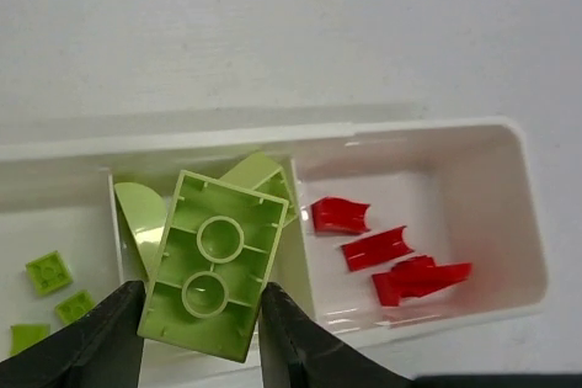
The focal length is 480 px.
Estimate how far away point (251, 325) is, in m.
0.135
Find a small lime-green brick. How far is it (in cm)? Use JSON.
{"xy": [26, 334], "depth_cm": 22.3}
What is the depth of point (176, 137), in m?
0.198
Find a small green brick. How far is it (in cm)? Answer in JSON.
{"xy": [48, 272], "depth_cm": 22.2}
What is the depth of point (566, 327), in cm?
30.3
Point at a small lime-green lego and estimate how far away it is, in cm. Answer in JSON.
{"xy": [220, 238], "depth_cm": 13.6}
